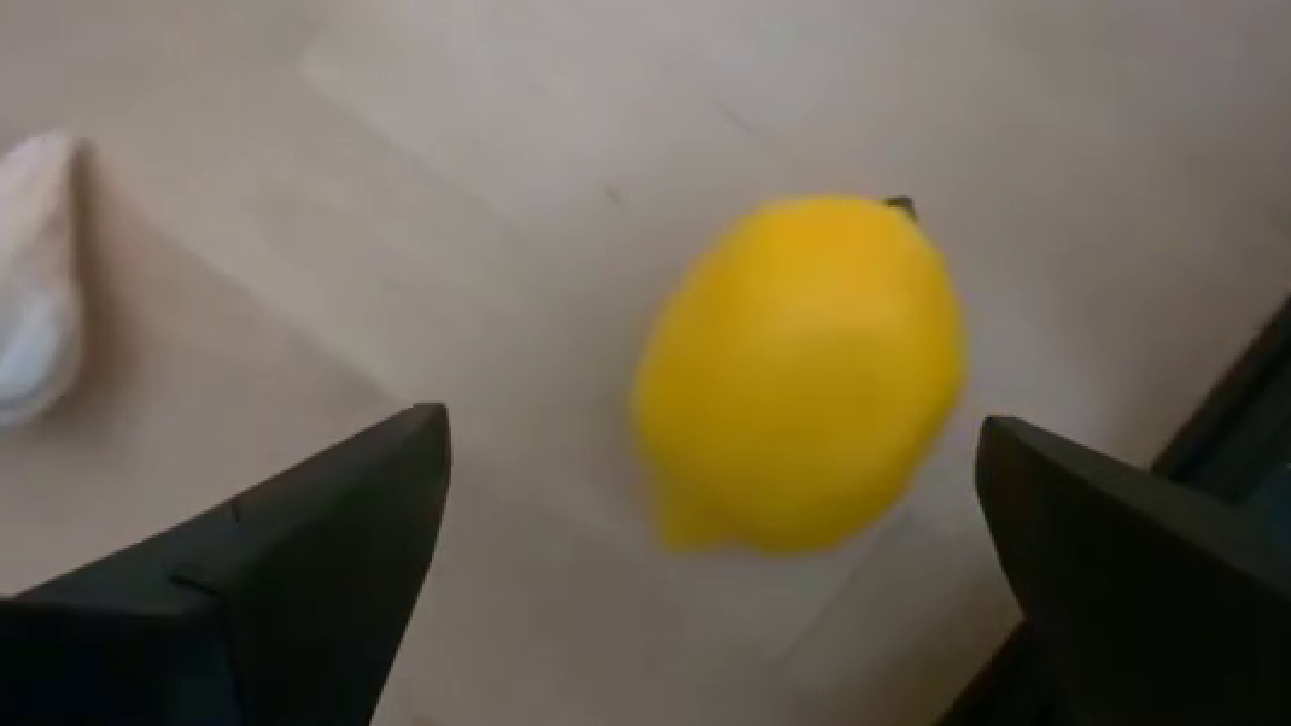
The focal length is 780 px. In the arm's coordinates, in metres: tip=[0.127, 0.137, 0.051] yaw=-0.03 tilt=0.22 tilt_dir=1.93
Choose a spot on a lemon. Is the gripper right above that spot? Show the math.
Lemon: pixel (802, 370)
Where the gripper would land: (722, 398)
Error right in the picture ≈ 0.012 m
Error up in the picture ≈ 0.005 m
Picture right, in the arm's axes = (cos(yaw), sin(yaw)) = (cos(-0.03), sin(-0.03)) = (1.000, -0.030)
Picture up, in the arm's axes = (-sin(yaw), cos(yaw)) = (0.030, 1.000)
Move = error right × picture right + error up × picture up = 0.012 × (1.000, -0.030) + 0.005 × (0.030, 1.000) = (0.012, 0.005) m
Goal = tip + move = (0.127, 0.137) + (0.012, 0.005) = (0.139, 0.142) m
Distance to move = √(0.012² + 0.005²) = 0.013 m
Lined up (within 0.02 m)? 0.013 < 0.02, so yes
